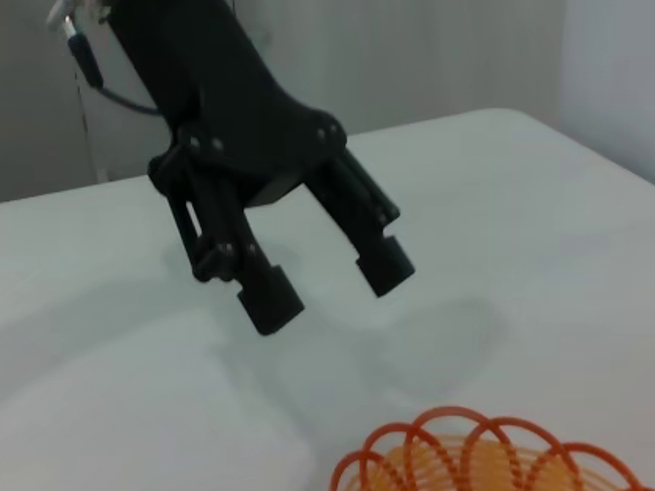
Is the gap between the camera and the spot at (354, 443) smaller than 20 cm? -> no
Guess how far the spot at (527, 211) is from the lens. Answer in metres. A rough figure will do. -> 0.72 m
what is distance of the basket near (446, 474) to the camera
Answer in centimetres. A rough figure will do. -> 40 cm
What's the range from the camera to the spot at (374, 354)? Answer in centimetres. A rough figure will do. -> 56 cm
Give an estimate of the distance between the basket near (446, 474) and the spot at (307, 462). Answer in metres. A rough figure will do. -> 0.10 m
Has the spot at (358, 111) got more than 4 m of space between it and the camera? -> no
